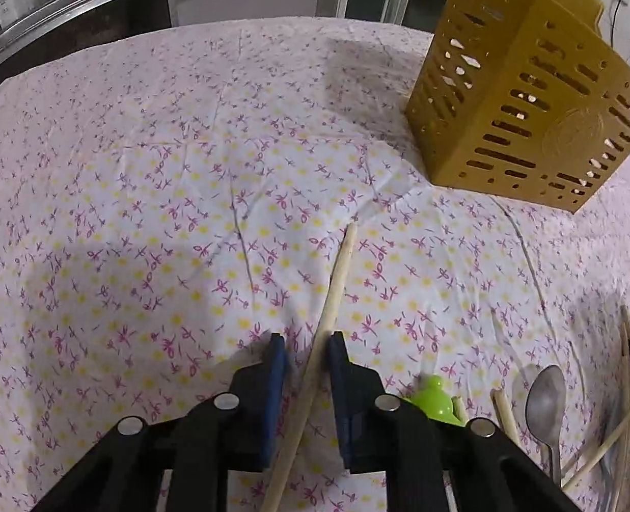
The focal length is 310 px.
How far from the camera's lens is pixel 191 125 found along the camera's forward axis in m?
0.17

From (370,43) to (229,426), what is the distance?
0.32m

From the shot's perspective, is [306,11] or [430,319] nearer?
[430,319]

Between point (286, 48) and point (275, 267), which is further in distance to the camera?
point (286, 48)

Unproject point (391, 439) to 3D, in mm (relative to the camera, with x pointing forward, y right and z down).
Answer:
(64, 19, 43)

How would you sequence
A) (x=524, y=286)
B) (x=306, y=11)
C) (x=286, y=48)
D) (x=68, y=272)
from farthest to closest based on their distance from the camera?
1. (x=306, y=11)
2. (x=286, y=48)
3. (x=524, y=286)
4. (x=68, y=272)

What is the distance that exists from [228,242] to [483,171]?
144 millimetres

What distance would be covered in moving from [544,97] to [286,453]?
0.635 feet

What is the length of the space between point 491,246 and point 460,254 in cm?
2.5

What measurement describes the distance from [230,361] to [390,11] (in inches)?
56.57

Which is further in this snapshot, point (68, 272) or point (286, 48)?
point (286, 48)

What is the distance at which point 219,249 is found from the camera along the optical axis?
0.14m

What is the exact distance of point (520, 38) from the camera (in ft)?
0.30

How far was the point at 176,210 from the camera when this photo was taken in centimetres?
14.1

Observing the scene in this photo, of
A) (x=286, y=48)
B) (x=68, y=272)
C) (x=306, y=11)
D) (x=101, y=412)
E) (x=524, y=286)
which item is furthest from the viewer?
(x=306, y=11)

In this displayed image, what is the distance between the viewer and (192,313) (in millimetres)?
121

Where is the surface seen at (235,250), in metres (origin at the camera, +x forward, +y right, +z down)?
(0.137, -0.035, -0.003)

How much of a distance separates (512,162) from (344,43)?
0.19 m

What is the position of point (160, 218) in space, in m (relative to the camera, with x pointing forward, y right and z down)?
(0.138, -0.074, -0.019)

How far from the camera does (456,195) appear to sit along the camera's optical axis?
0.17 metres

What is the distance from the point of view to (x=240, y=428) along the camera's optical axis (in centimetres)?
6.7

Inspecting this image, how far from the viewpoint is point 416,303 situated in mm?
139

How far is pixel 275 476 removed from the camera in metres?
0.10
